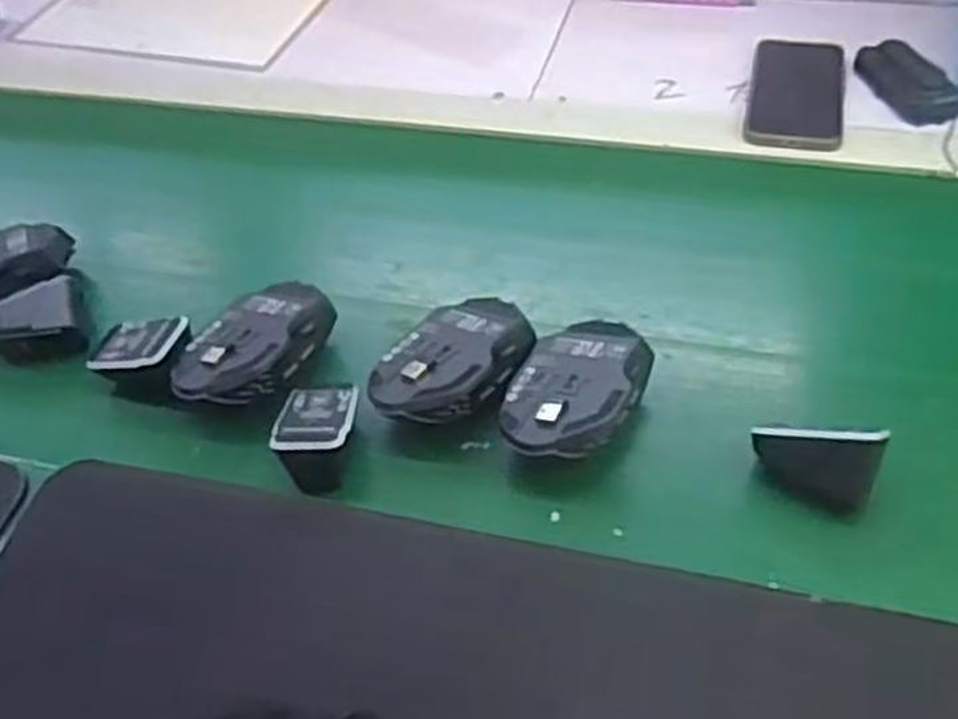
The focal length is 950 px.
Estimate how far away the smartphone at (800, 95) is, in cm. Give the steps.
Edges: (793, 41), (793, 148)
True size parallel to the image plane ≈ 9.1 cm
Size in pixels = 148 - 41 = 107 px
Distance from the camera = focal length × true size / size in pixels = 950 × 9.1 / 107 = 80.8 cm
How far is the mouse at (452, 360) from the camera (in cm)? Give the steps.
Edges: (391, 418), (516, 305)
True size parallel to the image plane ≈ 10.6 cm
Size in pixels = √((516 - 391)² + (418 - 305)²) = 169 px
Distance from the camera = focal length × true size / size in pixels = 950 × 10.6 / 169 = 59.6 cm
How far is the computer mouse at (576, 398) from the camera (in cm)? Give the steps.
Edges: (507, 389), (645, 389)
True size parallel to the image plane ≈ 8.4 cm
Size in pixels = 645 - 507 = 138 px
Distance from the camera = focal length × true size / size in pixels = 950 × 8.4 / 138 = 57.8 cm
